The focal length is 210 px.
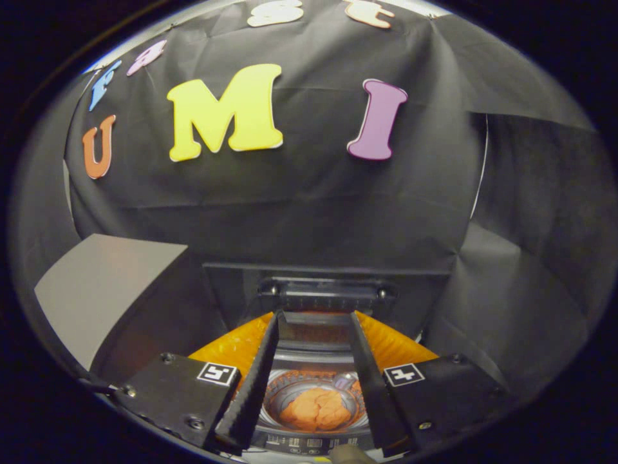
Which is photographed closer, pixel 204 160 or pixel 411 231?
pixel 204 160

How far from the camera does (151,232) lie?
25.66 inches

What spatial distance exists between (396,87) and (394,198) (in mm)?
403

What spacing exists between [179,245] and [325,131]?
1.511 ft

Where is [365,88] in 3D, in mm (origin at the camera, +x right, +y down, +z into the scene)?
(145, -440, 405)

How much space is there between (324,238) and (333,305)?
1.413ft

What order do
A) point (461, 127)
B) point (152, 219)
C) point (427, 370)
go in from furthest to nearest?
point (152, 219)
point (461, 127)
point (427, 370)

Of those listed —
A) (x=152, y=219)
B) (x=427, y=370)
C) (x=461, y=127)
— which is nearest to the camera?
(x=427, y=370)

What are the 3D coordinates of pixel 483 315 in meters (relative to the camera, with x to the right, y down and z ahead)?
(0.557, 0.307, 0.425)

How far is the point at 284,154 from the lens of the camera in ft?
1.720

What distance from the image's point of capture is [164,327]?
21.2cm

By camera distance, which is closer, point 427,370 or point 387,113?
point 427,370

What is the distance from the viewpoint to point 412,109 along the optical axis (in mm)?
442

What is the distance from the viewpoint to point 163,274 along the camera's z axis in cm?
23.2

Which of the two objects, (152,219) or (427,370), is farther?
(152,219)

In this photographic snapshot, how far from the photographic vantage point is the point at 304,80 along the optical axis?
0.397 m

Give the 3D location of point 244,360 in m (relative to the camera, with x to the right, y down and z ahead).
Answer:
(-0.034, 0.074, 0.081)

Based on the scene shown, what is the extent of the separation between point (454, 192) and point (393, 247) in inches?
11.92

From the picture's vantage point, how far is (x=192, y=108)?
41.5 cm

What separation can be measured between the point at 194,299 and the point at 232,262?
43.3 centimetres

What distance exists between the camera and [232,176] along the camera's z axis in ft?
1.808

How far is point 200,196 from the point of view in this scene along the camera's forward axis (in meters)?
0.582

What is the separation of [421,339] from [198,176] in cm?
110.2
